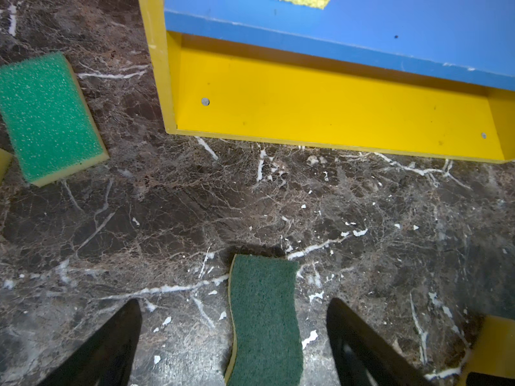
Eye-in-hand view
with the bright green sponge at (56, 141) as reference, is the dark-green sponge at (267, 350) up or down in the image Answer: down
Horizontal direction for moving the bright green sponge at (56, 141) to the dark-green sponge at (267, 350)? (left/right) Answer: right
